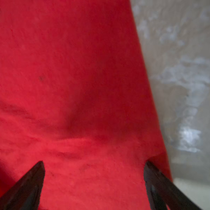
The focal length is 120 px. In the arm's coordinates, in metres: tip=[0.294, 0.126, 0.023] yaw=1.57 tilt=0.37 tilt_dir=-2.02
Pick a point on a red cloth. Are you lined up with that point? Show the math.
Red cloth: pixel (55, 82)
Where the gripper would land: (98, 159)
Offset right in the image ≈ -0.034 m
Offset up in the image ≈ 0.064 m
Image right, in the arm's axes = (cos(yaw), sin(yaw)) = (cos(1.57), sin(1.57)) = (0.001, 1.000)
Image up, in the arm's axes = (-sin(yaw), cos(yaw)) = (-1.000, 0.001)
Move = offset right * image right + offset up * image up = -0.034 * (0.001, 1.000) + 0.064 * (-1.000, 0.001) = (-0.064, -0.034) m
Goal = tip + move = (0.294, 0.126) + (-0.064, -0.034) = (0.230, 0.092) m
Length of the move = sqrt((-0.064)^2 + (-0.034)^2) = 0.072 m
Lined up (within 0.02 m)? 0.072 >= 0.02, so no
